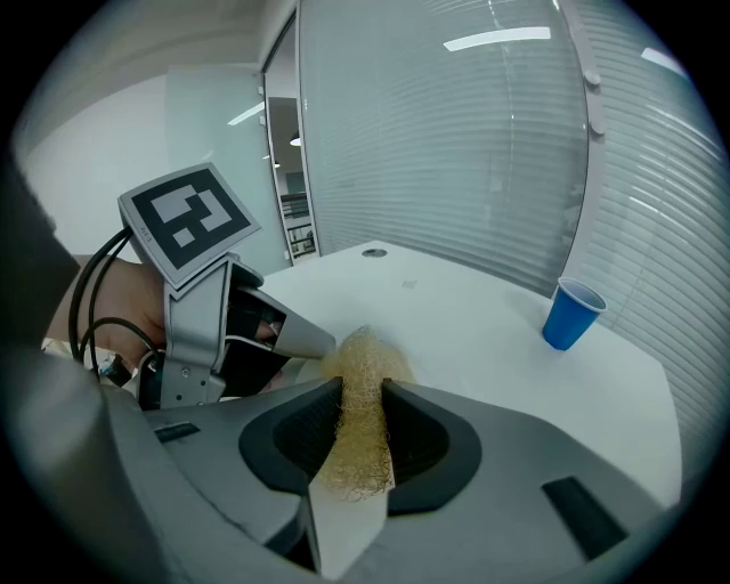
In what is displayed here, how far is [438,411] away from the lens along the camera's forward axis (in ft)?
0.199

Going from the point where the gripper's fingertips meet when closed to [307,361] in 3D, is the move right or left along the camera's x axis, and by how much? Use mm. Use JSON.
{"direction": "left", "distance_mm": 56}

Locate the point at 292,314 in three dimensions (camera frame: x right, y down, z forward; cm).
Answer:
(-5.3, 1.8, 11.7)

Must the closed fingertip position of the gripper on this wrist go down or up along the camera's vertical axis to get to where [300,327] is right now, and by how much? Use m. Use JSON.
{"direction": "up", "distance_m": 0.024}

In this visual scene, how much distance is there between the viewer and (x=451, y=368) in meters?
0.158

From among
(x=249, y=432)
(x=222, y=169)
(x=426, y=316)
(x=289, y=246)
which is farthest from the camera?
(x=289, y=246)

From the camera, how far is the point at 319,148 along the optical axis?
0.662 meters

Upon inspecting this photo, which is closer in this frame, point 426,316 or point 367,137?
point 426,316

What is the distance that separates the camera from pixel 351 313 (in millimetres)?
245

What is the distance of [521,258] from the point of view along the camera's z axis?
0.977ft

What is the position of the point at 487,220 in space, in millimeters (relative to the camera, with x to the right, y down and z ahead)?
(274, -157, 328)

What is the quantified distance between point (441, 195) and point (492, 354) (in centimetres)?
38.7

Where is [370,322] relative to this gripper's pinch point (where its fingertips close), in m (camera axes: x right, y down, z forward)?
(0.012, -0.010, 0.121)

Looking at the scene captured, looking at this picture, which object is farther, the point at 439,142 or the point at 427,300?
the point at 439,142

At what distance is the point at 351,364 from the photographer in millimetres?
102

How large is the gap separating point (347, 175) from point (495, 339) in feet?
2.334

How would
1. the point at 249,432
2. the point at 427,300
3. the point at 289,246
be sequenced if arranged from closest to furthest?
the point at 249,432
the point at 427,300
the point at 289,246

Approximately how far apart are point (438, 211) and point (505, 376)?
406 millimetres

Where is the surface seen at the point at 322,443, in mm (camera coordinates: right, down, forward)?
(-24, 84, 74)

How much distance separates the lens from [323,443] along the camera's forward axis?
75 millimetres

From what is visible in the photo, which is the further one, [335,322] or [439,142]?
[439,142]

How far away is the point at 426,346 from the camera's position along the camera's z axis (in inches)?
7.35

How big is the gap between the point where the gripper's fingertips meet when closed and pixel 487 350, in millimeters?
160

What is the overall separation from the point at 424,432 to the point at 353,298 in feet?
0.748

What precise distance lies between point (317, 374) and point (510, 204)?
1.489ft

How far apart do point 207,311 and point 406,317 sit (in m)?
0.213

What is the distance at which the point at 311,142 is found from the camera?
683 mm
